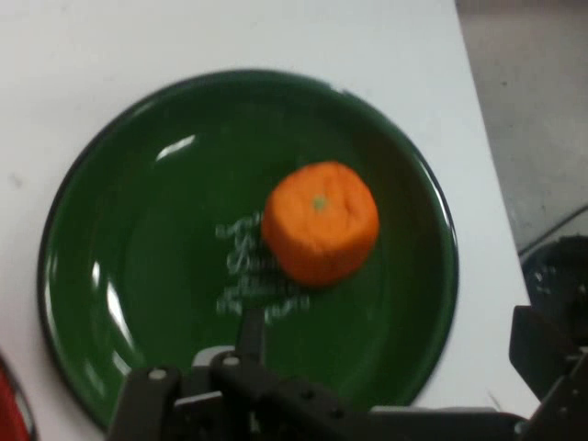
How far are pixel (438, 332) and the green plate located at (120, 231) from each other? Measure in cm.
19 cm
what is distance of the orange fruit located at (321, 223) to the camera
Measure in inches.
12 in
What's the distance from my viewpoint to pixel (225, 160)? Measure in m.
0.34 m
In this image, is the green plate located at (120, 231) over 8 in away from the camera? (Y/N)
Y
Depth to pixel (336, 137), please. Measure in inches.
13 in
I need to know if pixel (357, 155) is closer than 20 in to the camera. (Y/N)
Y
